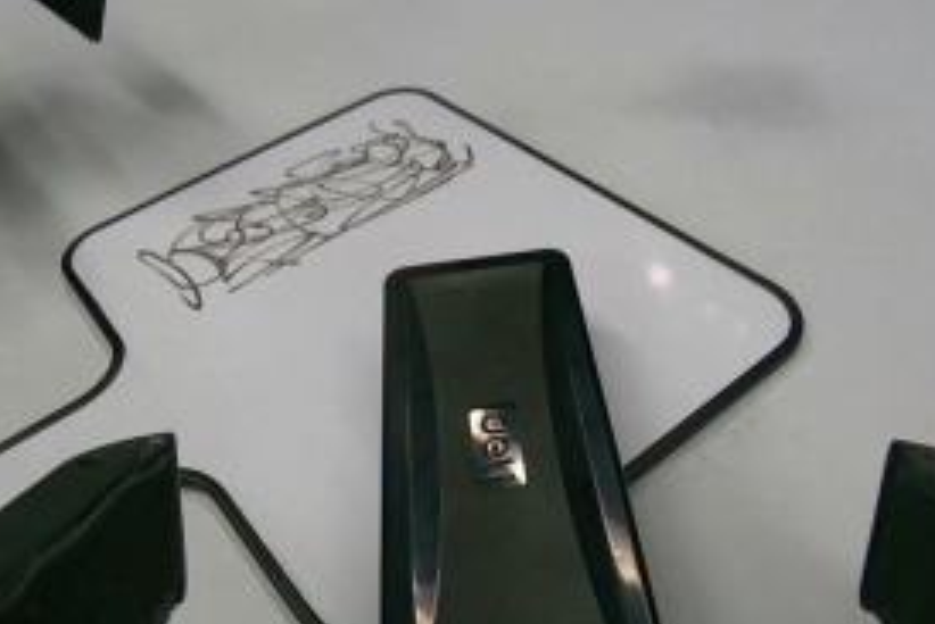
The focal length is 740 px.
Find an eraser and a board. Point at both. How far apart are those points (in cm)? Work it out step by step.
Eraser: pixel (510, 509), depth ≈ 14.5 cm
Board: pixel (680, 294), depth ≈ 21.8 cm
Gap in the image plane ≈ 7.7 cm
Depth gap = 21.8 − 14.5 = 7.3 cm
Distance = √(gap in the image plane² + depth gap²) = √(7.7² + 7.3²) = 10.6 cm
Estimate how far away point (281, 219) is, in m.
0.265
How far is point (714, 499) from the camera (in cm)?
17.7
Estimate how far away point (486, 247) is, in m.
0.242
